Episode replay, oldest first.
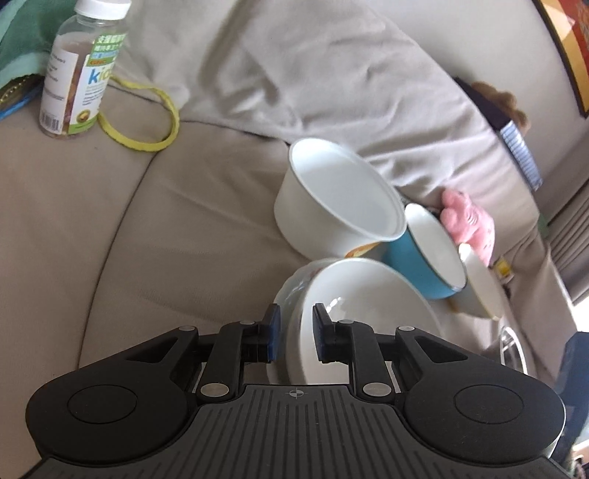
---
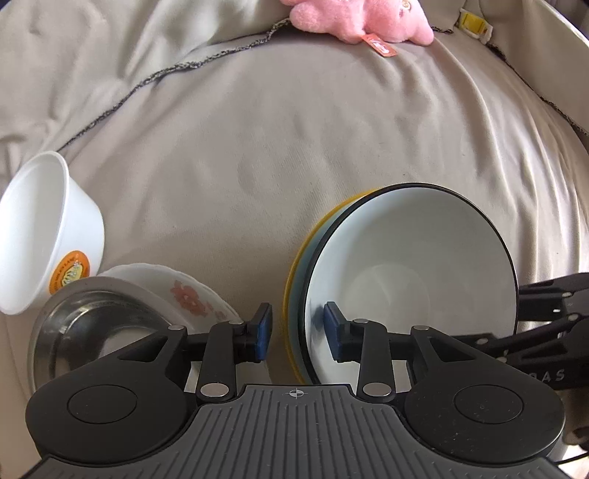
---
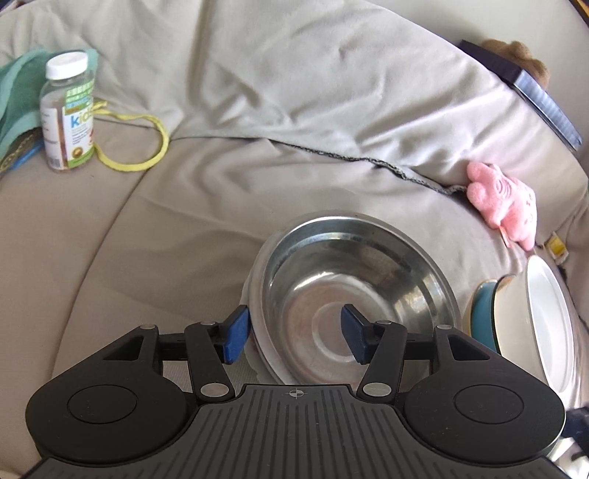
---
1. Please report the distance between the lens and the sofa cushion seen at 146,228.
approximately 28 centimetres
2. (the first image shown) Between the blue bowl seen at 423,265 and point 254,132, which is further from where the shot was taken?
point 254,132
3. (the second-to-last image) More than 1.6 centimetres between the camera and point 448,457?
yes
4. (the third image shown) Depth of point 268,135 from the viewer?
approximately 42 centimetres
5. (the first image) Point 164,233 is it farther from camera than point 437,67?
no
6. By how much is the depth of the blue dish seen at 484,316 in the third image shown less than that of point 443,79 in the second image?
9 centimetres
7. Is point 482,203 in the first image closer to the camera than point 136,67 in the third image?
no
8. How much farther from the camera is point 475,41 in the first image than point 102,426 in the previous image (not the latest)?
45 centimetres
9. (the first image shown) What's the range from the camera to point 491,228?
approximately 59 centimetres
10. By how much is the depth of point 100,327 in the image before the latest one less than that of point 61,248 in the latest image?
6 centimetres
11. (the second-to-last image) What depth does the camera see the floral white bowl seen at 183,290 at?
approximately 18 centimetres
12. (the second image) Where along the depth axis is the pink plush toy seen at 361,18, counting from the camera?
approximately 28 centimetres
